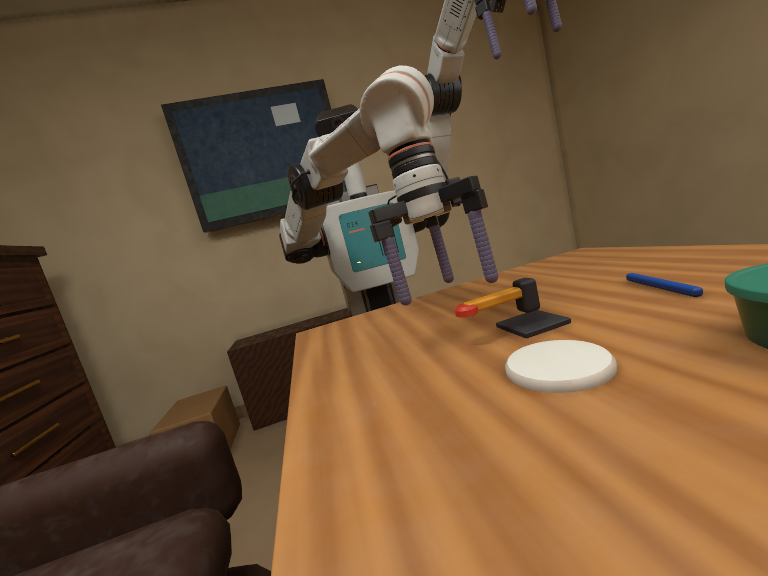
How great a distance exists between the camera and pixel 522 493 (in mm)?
208

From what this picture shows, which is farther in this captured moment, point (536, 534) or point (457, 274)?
point (457, 274)

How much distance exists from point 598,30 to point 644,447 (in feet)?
9.803

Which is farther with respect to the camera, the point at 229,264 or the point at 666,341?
the point at 229,264

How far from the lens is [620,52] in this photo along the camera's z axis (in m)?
2.156

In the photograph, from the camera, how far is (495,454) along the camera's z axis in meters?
0.247

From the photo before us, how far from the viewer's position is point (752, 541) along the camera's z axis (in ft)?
0.502

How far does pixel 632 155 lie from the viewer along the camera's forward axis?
2.263 m

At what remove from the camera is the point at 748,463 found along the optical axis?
0.190 meters

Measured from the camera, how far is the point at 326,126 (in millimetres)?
1069

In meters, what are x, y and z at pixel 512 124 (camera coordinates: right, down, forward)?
(1.015, -1.292, 2.694)

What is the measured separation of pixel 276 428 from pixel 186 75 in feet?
7.563

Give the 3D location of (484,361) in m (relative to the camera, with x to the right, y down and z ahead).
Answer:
(0.118, 0.086, 0.400)

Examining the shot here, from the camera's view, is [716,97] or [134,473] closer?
[134,473]

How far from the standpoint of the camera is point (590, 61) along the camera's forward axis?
2.362 metres

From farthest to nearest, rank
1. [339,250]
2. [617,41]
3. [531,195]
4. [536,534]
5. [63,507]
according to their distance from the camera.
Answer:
[531,195]
[617,41]
[339,250]
[63,507]
[536,534]

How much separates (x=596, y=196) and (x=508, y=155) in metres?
0.736

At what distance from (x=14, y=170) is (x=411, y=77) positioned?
2759 millimetres

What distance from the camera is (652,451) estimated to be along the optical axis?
215mm

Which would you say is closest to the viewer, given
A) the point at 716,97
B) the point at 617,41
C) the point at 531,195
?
the point at 716,97

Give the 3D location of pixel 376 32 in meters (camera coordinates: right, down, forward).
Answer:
(-0.053, -1.794, 2.394)

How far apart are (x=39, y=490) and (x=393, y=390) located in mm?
705

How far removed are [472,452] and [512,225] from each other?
2.782 metres
